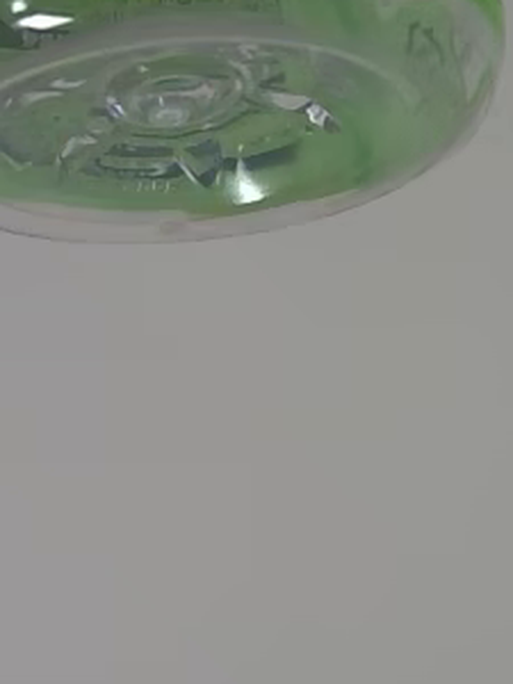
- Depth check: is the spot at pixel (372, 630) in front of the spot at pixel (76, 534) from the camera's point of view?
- Yep.
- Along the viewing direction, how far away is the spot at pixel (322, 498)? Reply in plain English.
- Somewhere near 27.7 cm.
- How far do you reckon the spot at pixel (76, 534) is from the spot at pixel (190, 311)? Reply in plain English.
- Looks like 9.4 cm.
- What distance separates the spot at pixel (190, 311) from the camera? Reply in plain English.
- 29.9 cm, roughly.
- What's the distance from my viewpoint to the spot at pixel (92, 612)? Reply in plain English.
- 31.9 cm, roughly.
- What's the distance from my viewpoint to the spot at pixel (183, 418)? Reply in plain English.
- The depth is 29.9 cm.
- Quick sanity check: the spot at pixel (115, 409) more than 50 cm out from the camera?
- Nope.
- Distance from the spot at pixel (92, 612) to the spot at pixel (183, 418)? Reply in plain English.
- 8.0 cm or so.
